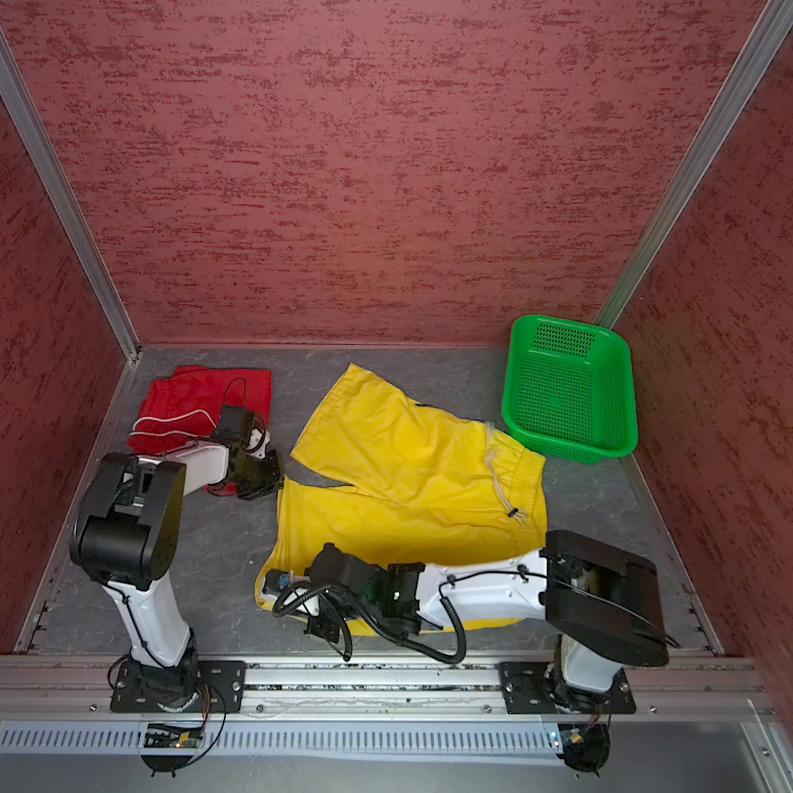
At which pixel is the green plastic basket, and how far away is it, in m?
(569, 394), 1.137 m
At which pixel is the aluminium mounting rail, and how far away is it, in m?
(10, 686), 0.775 m
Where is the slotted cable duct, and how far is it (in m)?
(232, 739), 0.713 m
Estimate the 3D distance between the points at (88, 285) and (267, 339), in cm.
43.2
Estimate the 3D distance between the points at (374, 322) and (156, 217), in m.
0.546
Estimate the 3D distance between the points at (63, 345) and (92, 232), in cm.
25.2
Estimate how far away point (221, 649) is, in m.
0.787
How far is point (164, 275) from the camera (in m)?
1.102
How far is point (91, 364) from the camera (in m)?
1.089
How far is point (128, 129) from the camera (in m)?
0.859
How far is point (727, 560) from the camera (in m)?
0.838
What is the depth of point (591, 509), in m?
0.962
